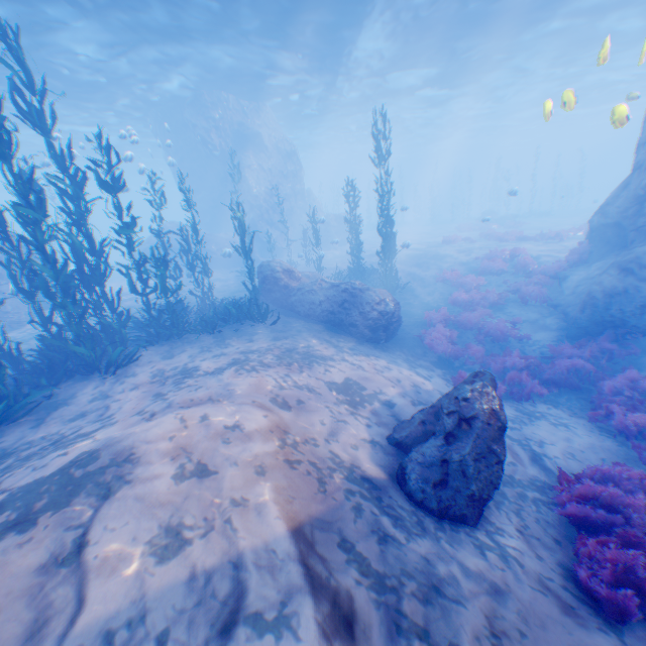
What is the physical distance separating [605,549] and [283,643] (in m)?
3.95

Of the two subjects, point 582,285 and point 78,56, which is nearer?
point 582,285

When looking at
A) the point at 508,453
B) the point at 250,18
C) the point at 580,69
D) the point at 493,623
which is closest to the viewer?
the point at 493,623

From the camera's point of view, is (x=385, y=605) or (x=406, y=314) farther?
(x=406, y=314)

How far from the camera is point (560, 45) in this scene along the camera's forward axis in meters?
22.8

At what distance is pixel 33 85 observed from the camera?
7.90 m

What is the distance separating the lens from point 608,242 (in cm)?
1368

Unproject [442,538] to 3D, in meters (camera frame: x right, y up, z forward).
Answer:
(1.52, -2.74, 4.11)

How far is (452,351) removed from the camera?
12.2 m

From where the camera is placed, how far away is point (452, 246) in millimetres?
24234

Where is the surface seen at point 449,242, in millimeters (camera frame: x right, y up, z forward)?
(9927, 6289, 25312)

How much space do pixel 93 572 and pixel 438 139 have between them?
65.3 m

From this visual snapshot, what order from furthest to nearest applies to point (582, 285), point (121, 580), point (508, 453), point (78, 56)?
point (78, 56) → point (582, 285) → point (508, 453) → point (121, 580)

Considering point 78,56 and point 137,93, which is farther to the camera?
point 137,93

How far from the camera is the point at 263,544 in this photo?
314cm

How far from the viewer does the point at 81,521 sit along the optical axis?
124 inches

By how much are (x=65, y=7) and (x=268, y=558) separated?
21363 mm

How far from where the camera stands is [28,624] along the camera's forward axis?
2385 millimetres

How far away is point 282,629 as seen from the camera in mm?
2486

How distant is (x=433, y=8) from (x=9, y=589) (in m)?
24.4

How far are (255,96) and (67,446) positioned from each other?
95.5 ft

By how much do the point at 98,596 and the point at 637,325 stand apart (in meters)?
14.1

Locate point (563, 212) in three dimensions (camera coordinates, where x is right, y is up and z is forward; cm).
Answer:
(3151, 1447, 4228)
